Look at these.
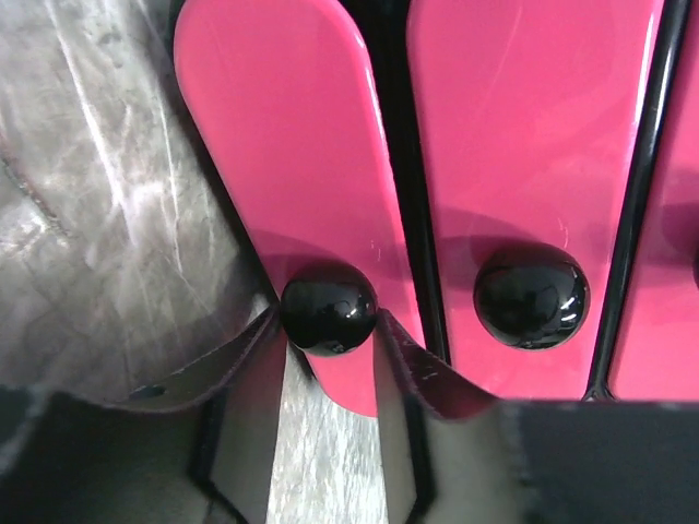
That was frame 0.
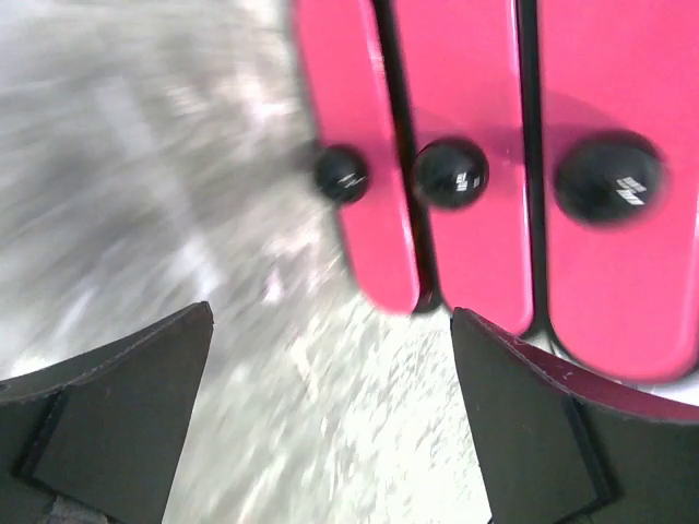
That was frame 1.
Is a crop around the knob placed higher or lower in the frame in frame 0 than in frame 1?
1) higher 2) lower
2

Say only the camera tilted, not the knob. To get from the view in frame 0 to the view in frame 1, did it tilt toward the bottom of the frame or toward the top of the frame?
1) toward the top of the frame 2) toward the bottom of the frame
2

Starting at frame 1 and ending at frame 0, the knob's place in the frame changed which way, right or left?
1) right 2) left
2

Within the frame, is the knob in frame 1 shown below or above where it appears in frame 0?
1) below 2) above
2

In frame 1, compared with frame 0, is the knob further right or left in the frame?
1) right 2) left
1

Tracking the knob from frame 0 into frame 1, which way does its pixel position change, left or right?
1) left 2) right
2

